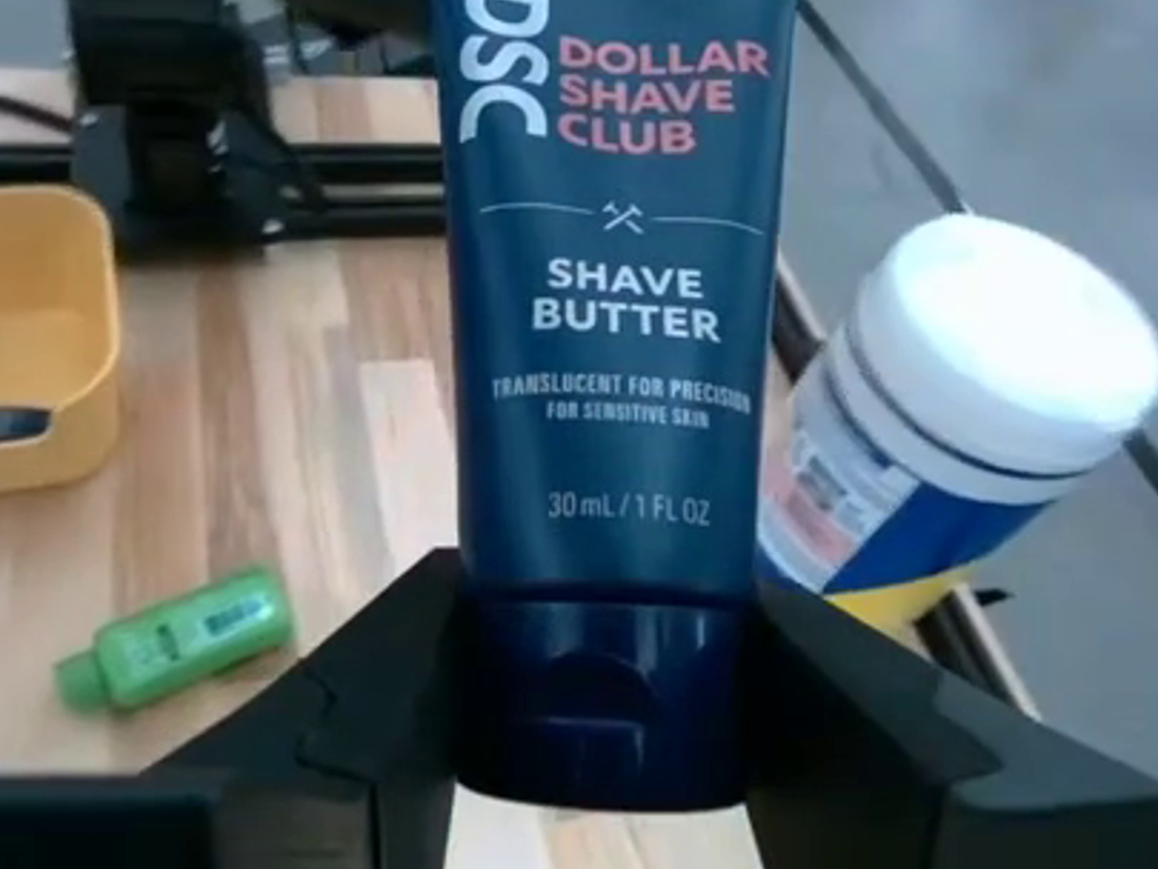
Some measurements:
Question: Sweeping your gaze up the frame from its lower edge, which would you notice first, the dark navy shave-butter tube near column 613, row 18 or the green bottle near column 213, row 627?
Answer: the green bottle

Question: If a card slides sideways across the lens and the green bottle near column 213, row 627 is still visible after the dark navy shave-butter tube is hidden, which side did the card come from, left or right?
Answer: right

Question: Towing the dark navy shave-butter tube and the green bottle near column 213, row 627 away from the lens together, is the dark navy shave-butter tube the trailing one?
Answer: yes

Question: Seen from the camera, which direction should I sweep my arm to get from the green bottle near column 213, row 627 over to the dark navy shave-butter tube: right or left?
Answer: right

